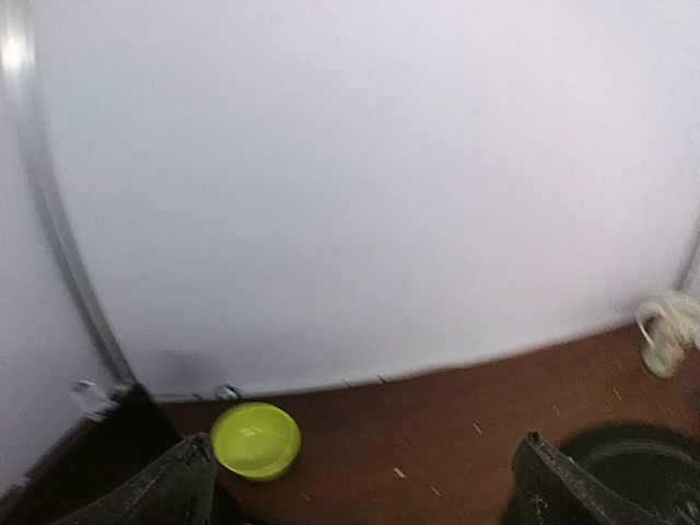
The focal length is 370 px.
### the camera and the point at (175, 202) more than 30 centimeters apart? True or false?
True

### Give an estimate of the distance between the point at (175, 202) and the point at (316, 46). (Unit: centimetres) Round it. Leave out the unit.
25

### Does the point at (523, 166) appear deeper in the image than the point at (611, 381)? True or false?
False

